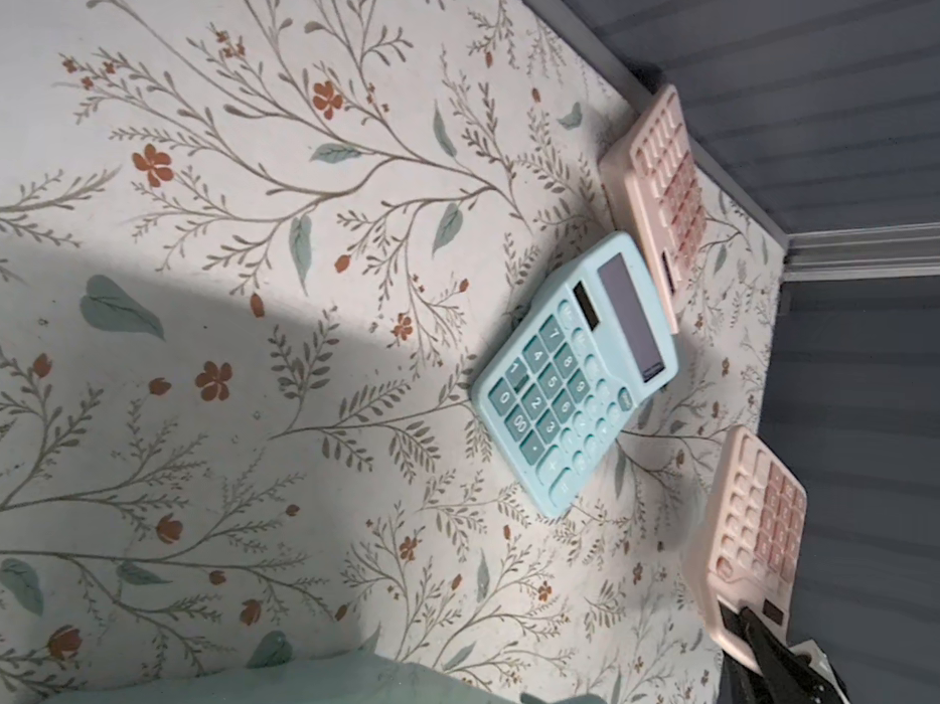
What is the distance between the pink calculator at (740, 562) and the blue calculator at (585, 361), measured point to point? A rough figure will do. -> roughly 161 mm
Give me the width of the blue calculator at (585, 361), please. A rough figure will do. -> Best guess: 150 mm.
